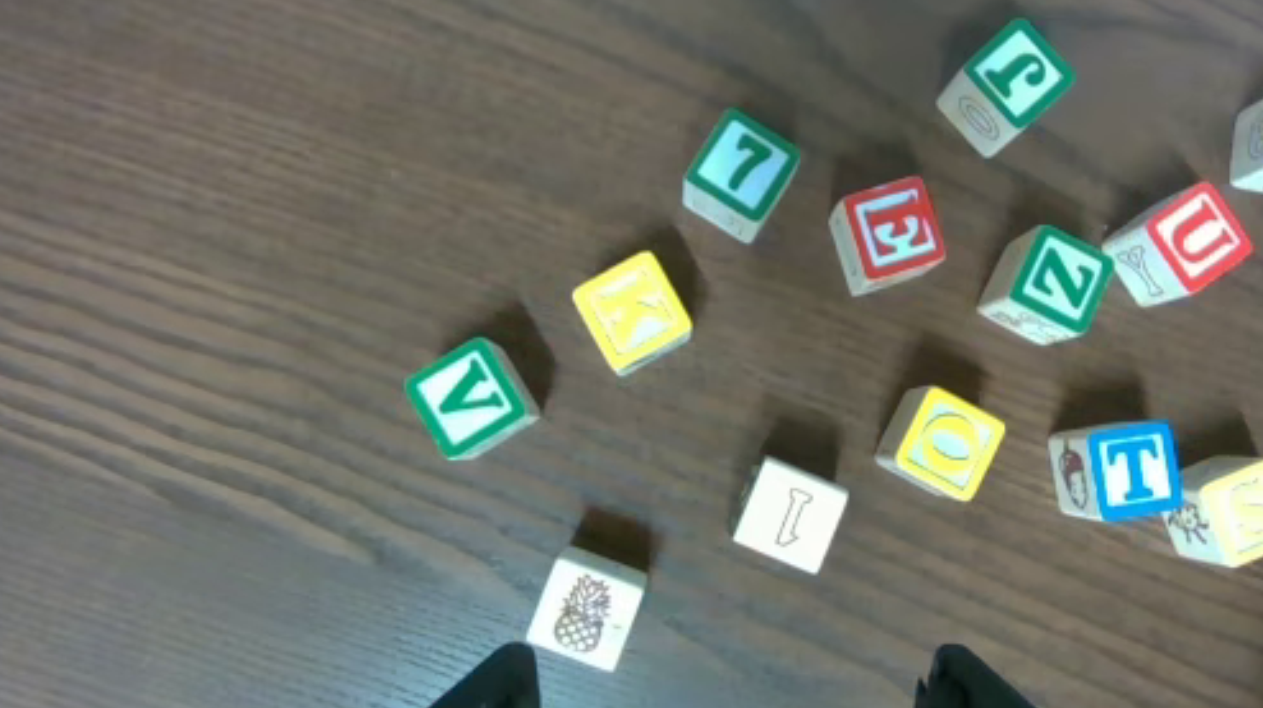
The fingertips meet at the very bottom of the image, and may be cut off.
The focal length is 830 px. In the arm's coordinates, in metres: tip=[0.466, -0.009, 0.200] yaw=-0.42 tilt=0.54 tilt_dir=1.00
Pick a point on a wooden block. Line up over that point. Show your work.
Wooden block: at (745, 167)
Spot straight below the gripper: (670, 537)
Offset right in the image ≈ 0.022 m
Offset up in the image ≈ 0.125 m
Image right, in the arm's axes = (cos(yaw), sin(yaw)) = (cos(-0.42), sin(-0.42)) = (0.913, -0.408)
Image up, in the arm's axes = (-sin(yaw), cos(yaw)) = (0.408, 0.913)
Move = offset right × image right + offset up × image up = 0.022 × (0.913, -0.408) + 0.125 × (0.408, 0.913) = (0.071, 0.105) m
Goal = tip + move = (0.466, -0.009) + (0.071, 0.105) = (0.537, 0.096) m
Distance to move = √(0.071² + 0.105²) = 0.127 m
Lined up already (within 0.02 m)? 0.127 ≥ 0.02, so no
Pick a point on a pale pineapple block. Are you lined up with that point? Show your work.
Pale pineapple block: at (596, 589)
Spot straight below the gripper: (670, 537)
Offset right in the image ≈ -0.024 m
Offset up in the image ≈ -0.014 m
Image right, in the arm's axes = (cos(yaw), sin(yaw)) = (cos(-0.42), sin(-0.42)) = (0.913, -0.408)
Image up, in the arm's axes = (-sin(yaw), cos(yaw)) = (0.408, 0.913)
Move = offset right × image right + offset up × image up = -0.024 × (0.913, -0.408) + (-0.014) × (0.408, 0.913) = (-0.028, -0.003) m
Goal = tip + move = (0.466, -0.009) + (-0.028, -0.003) = (0.438, -0.012) m
Distance to move = √((-0.028)² + (-0.003)²) = 0.028 m
Lined up (within 0.02 m)? 0.028 ≥ 0.02, so no
